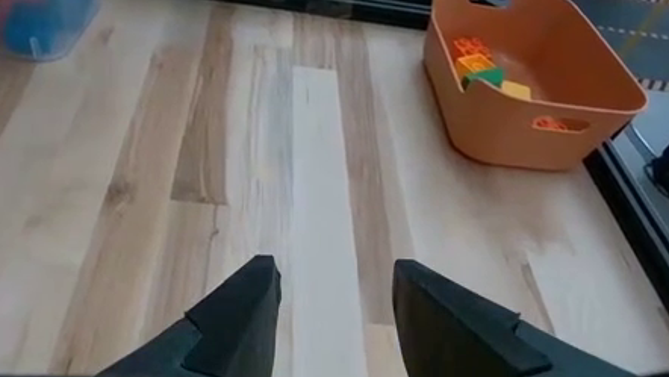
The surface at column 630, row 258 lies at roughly 0.397 metres from the camera.
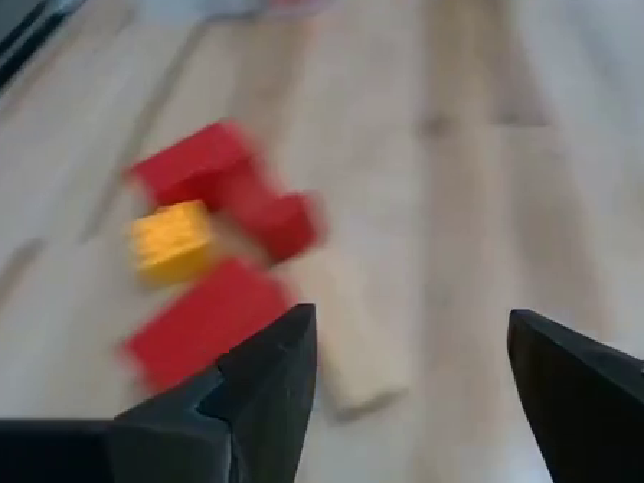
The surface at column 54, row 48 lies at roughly 0.421 metres from the camera.
